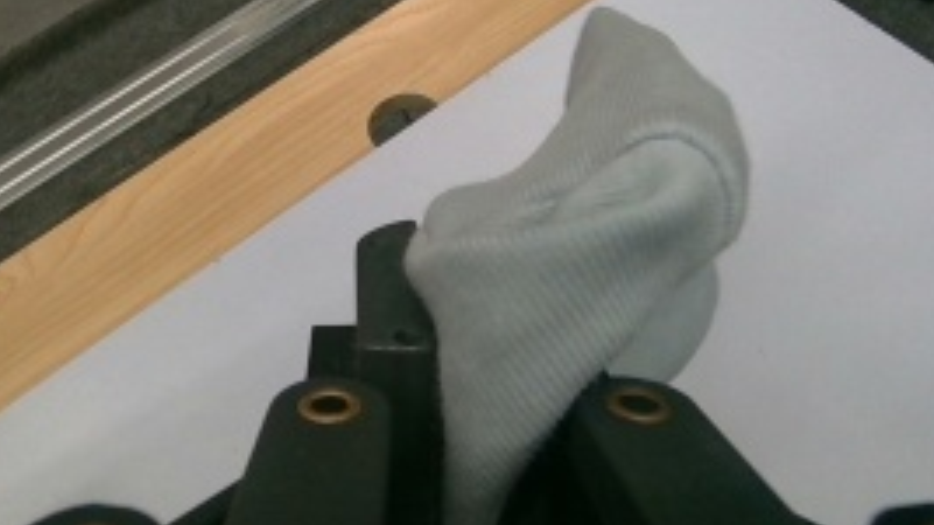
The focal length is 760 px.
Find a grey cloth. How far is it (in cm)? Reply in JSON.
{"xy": [561, 250], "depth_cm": 7.7}
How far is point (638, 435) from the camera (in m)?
0.07
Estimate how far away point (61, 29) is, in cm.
138.4
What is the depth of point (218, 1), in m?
1.42
